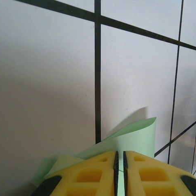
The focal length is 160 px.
Operator: Please give the horizontal and the vertical move that line up the jaws with the paper at (139,137). Measure in cm. Answer in a sentence.
Robot: That's 1.3cm right and 0.2cm up.
Operator: Depth to the paper at (139,137), please. Measure in cm. Tell me briefly.
Robot: About 10.8cm from the camera.
